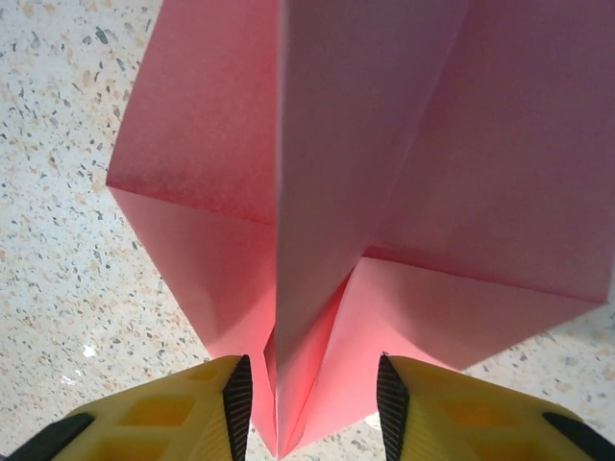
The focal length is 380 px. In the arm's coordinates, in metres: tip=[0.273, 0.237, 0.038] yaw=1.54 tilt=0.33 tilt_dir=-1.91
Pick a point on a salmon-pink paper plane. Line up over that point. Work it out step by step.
Salmon-pink paper plane: at (356, 180)
Going straight down, the gripper lands at: (325, 350)
Offset right in the picture: about 0.010 m
Offset up in the picture: about 0.050 m
Picture right, in the arm's axes = (cos(yaw), sin(yaw)) = (cos(1.54), sin(1.54)) = (0.031, 1.000)
Picture up, in the arm's axes = (-sin(yaw), cos(yaw)) = (-1.000, 0.031)
Move = offset right * picture right + offset up * picture up = 0.010 * (0.031, 1.000) + 0.050 * (-1.000, 0.031) = (-0.050, 0.012) m
Target = tip + move = (0.273, 0.237) + (-0.050, 0.012) = (0.223, 0.249) m
Distance to move = sqrt((-0.050)^2 + 0.012^2) = 0.051 m
Lined up to begin with (within 0.02 m)? 0.051 >= 0.02, so no
